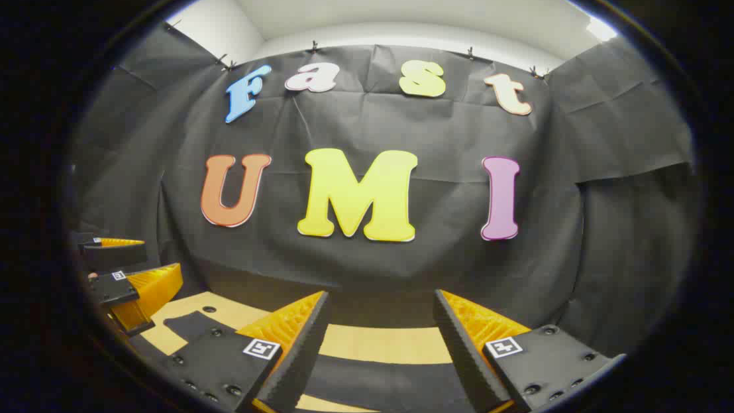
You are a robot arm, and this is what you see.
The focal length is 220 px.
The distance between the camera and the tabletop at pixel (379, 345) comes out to 53.3 centimeters.
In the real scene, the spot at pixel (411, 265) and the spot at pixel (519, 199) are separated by 47.2 centimeters, point to point.
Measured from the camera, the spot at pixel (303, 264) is 59.8 centimeters away.
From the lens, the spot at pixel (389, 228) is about 61.0 centimeters away.
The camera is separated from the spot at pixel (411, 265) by 59.7 centimeters.
